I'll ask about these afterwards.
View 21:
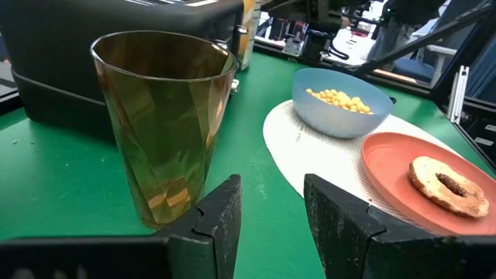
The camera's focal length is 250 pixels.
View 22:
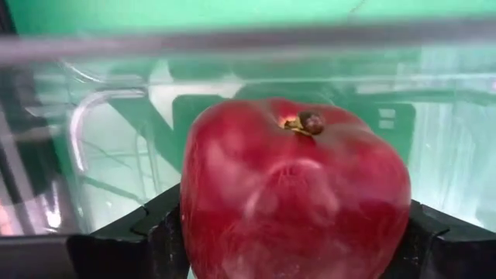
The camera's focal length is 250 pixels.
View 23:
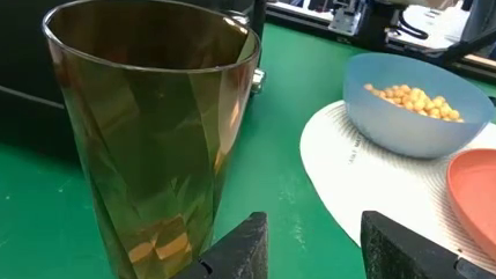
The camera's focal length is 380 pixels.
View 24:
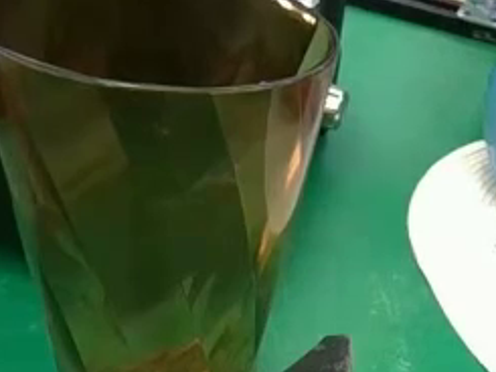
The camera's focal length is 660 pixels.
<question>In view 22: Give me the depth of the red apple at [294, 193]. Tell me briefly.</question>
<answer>Somewhere near 6.0 centimetres.</answer>
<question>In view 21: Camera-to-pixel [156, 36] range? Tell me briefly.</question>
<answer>18.8 centimetres or so.</answer>
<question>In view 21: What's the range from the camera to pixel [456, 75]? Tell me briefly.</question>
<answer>Pixel [456, 75] sits about 64.0 centimetres away.</answer>
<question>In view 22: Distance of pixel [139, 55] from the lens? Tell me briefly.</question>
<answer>The camera is 11.2 centimetres from pixel [139, 55].</answer>
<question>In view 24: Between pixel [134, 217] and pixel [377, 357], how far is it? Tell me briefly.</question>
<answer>My estimate is 17.2 centimetres.</answer>
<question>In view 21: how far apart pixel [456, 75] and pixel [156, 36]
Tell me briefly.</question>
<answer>About 75.8 centimetres, straight-line.</answer>
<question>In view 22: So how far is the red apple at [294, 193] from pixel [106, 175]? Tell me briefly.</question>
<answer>Around 11.1 centimetres, point to point.</answer>
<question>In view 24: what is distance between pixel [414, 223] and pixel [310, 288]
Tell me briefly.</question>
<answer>It comes to 9.0 centimetres.</answer>
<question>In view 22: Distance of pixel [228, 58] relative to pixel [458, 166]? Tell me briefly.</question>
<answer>roughly 11.5 centimetres</answer>
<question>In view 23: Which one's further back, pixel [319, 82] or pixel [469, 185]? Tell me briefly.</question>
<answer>Pixel [319, 82], it's more distant.</answer>
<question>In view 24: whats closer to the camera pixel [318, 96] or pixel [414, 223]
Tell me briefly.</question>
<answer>Pixel [318, 96] is closer to the camera.</answer>
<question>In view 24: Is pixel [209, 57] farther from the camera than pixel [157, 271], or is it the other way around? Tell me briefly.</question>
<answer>It's pixel [209, 57].</answer>
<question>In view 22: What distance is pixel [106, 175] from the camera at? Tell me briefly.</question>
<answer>Estimated at 13.0 centimetres.</answer>
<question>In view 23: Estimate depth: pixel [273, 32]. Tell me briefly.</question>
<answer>69.7 centimetres, roughly.</answer>
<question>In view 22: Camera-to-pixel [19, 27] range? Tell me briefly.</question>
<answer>That's 11.3 centimetres.</answer>
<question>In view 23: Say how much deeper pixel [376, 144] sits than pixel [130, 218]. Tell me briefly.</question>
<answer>About 22.9 centimetres.</answer>
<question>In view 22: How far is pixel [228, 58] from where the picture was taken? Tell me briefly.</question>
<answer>About 11.0 centimetres from the camera.</answer>
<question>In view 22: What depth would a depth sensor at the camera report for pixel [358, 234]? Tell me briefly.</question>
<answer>It's roughly 6.3 centimetres from the lens.</answer>
